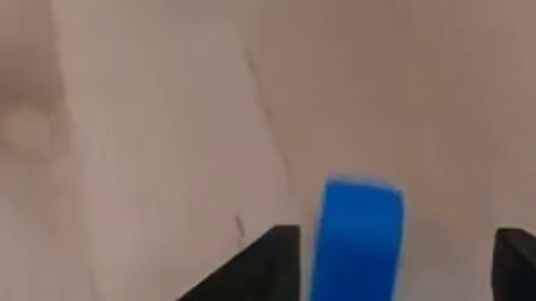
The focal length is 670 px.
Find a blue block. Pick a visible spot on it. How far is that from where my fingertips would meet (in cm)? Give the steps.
Where the fingertips would meet: at (407, 262), depth ≈ 10.9 cm
Blue block: at (359, 229), depth ≈ 13.7 cm
Ahead = object depth - fingertip depth = 13.7 - 10.9 = 2.8 cm
Right of the fingertips ≈ -0.7 cm
Down from the fingertips ≈ -0.2 cm
Total distance = sqrt(ahead^2 + right^2 + down^2) = sqrt(2.8^2 + (-0.7)^2 + (-0.2)^2) = 2.9 cm
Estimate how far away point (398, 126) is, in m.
0.17
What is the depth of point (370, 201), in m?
0.14
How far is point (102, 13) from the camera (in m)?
0.17
